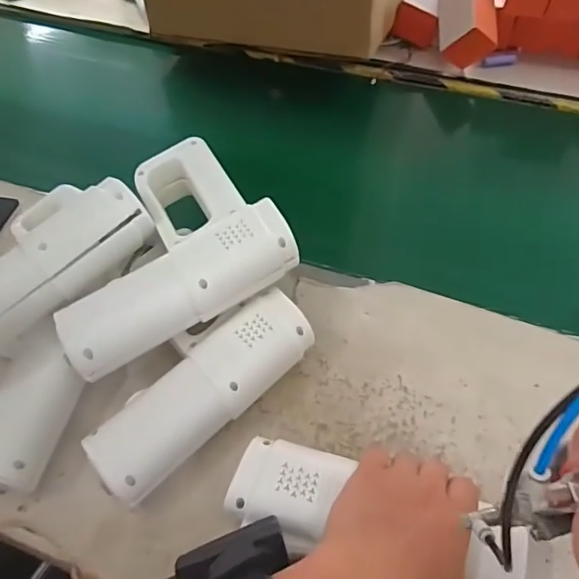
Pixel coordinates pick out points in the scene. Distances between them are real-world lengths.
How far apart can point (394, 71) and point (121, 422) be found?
667mm

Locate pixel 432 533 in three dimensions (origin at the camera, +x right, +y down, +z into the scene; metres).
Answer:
(0.091, 0.155, 0.323)

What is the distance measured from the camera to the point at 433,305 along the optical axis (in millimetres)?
510

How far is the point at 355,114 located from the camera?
2.740 ft

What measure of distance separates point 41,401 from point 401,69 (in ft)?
2.257

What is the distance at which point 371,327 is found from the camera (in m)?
0.509

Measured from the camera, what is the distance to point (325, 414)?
18.18 inches

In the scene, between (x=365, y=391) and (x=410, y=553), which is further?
(x=365, y=391)

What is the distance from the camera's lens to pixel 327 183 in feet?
2.781

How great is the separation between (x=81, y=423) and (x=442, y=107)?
0.730 m

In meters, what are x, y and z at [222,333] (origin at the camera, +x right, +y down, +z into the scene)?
(-0.059, 0.039, 0.447)

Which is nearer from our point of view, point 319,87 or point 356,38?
point 356,38

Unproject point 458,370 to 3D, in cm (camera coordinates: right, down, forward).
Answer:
(15.7, 7.5, 47.1)

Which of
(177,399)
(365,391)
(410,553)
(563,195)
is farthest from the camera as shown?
(563,195)

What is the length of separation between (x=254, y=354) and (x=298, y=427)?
0.271 ft

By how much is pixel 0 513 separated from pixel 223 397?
0.212m

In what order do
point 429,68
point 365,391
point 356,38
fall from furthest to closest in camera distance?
point 429,68 > point 356,38 > point 365,391

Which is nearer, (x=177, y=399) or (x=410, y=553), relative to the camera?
(x=410, y=553)

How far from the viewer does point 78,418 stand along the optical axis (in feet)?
1.512

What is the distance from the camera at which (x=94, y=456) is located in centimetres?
39.6

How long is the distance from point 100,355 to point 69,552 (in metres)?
0.158

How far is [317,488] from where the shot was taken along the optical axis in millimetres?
368

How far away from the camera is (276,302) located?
17.98 inches
